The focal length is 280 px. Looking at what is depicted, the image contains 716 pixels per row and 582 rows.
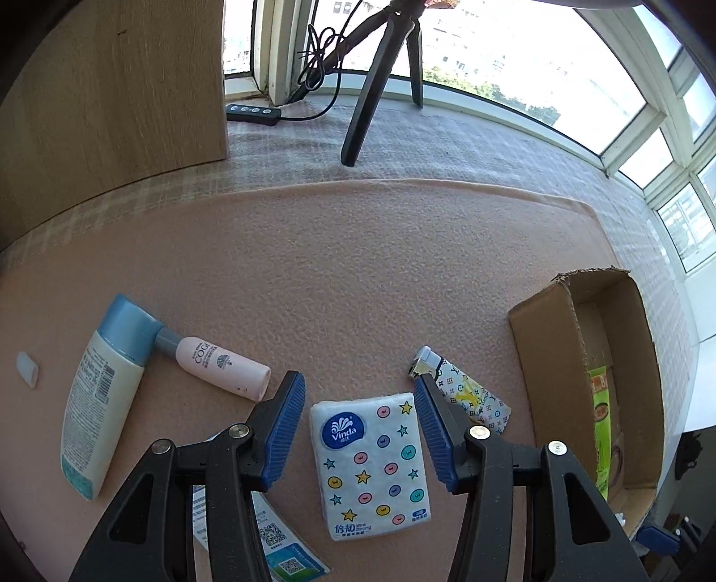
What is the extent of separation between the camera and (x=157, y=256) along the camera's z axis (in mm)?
160

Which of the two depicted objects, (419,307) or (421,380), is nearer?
(421,380)

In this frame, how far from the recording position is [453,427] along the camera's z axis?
82 millimetres

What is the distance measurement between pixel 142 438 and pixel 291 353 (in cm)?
11.6

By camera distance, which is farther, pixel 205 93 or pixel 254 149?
pixel 254 149

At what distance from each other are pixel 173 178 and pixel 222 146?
5.4 cm

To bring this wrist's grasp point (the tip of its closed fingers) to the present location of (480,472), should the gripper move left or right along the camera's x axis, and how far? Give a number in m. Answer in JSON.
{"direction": "right", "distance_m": 0.034}

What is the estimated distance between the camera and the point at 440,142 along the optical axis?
0.935 ft

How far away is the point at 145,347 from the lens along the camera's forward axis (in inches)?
4.77

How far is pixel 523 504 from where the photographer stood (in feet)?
0.477

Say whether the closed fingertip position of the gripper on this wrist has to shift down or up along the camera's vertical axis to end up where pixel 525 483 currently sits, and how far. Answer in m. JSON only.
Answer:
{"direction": "down", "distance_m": 0.021}

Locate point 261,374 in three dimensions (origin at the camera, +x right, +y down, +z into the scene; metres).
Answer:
(-0.051, 0.035, 0.133)

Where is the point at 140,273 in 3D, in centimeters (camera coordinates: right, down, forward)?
(-15.9, -2.4, 15.3)

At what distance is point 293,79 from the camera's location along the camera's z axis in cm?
22.9

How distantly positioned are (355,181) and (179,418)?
8.69 inches

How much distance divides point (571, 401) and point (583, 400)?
0.011 m

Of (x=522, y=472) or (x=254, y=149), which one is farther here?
(x=254, y=149)

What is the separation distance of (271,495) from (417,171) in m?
0.292

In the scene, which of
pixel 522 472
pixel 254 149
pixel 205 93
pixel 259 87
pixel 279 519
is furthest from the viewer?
pixel 259 87

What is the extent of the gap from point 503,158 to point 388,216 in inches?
9.70

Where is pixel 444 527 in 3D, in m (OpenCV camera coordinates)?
(0.056, 0.147, 0.133)

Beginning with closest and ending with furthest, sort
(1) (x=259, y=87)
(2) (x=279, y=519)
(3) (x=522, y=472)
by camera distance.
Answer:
1. (3) (x=522, y=472)
2. (2) (x=279, y=519)
3. (1) (x=259, y=87)

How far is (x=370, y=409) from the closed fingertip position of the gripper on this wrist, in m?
0.017

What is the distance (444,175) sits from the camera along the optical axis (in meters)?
0.255

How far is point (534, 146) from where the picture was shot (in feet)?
1.232

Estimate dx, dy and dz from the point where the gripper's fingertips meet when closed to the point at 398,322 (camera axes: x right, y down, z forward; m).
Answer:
(0.026, -0.024, 0.050)

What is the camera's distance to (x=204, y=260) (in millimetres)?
167
